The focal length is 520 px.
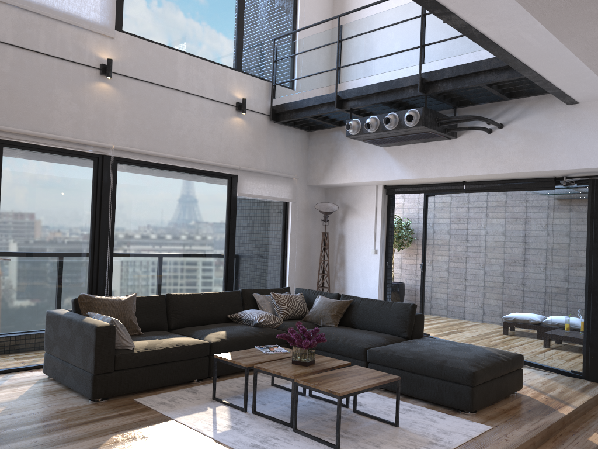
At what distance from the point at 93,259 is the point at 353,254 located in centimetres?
342

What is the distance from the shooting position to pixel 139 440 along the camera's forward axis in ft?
10.5

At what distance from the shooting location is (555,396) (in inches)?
180

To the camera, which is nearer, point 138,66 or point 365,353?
point 365,353

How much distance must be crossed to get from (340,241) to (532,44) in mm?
4145

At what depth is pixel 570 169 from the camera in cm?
487

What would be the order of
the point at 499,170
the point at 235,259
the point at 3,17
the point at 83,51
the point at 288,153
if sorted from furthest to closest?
the point at 288,153
the point at 235,259
the point at 499,170
the point at 83,51
the point at 3,17

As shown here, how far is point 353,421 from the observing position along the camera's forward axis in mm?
3682

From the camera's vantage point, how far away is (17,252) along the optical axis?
464cm

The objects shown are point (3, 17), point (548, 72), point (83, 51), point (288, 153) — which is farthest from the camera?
point (288, 153)

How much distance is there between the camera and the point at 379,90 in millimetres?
5538

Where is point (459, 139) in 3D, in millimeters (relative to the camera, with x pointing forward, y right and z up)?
(5664, 1754, 1017)

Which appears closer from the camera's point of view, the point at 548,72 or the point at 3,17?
the point at 548,72

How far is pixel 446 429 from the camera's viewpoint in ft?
11.8

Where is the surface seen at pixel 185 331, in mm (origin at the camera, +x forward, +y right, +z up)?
(5013, -1094, -955)

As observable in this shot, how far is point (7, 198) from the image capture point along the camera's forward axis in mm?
4583

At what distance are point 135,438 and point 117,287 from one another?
237 centimetres

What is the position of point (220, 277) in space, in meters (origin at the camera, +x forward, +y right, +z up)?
(6.28, -0.95, -0.55)

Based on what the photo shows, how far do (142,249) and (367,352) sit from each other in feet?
8.57

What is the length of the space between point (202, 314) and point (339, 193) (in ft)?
9.50

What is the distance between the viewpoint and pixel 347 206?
722 centimetres

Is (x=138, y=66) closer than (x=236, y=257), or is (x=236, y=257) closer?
(x=138, y=66)

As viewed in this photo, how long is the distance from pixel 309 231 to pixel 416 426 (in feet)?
13.0
